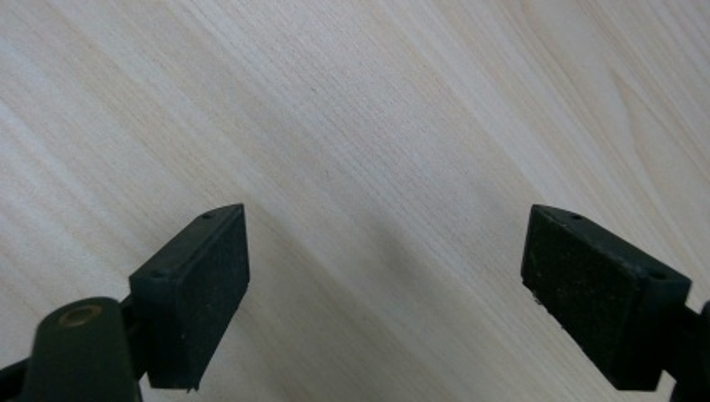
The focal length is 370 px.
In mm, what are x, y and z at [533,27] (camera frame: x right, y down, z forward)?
(75, -72, 151)

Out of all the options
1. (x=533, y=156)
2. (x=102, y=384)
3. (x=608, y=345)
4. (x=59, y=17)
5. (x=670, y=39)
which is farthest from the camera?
(x=670, y=39)

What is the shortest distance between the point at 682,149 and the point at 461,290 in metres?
0.135

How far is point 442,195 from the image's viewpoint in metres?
0.137

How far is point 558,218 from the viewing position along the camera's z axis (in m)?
0.086

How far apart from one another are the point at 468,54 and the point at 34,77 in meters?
0.143

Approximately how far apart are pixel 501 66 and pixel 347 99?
67mm

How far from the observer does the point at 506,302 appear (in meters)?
0.142

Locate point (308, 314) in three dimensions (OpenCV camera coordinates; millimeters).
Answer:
(-15, 38, 121)

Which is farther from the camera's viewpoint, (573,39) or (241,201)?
(573,39)

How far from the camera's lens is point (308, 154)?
12.3 cm

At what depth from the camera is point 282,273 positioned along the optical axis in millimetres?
119

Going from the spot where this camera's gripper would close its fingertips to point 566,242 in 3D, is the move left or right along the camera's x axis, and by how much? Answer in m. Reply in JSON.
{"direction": "right", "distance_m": 0.039}

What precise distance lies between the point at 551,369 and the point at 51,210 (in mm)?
185

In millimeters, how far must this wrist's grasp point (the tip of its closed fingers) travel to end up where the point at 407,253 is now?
25

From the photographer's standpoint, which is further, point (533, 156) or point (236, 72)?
point (533, 156)

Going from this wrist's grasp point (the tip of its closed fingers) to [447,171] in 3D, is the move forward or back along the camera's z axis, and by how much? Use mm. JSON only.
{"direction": "forward", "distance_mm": 25}

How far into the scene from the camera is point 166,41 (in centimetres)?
11.2

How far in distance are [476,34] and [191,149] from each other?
115mm

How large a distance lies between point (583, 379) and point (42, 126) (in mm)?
214

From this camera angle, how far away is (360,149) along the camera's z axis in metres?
0.129

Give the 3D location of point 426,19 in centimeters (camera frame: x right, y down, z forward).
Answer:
(2.7, -6.9, 13.8)

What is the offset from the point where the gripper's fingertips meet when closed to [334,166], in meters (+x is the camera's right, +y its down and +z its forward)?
(-0.016, -0.018, 0.013)

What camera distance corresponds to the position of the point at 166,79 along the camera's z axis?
0.112m

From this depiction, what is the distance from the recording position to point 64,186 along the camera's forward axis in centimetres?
10.4

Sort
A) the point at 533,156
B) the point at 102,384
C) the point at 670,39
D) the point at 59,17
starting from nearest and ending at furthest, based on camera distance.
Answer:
the point at 102,384, the point at 59,17, the point at 533,156, the point at 670,39

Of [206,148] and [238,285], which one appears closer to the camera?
[238,285]
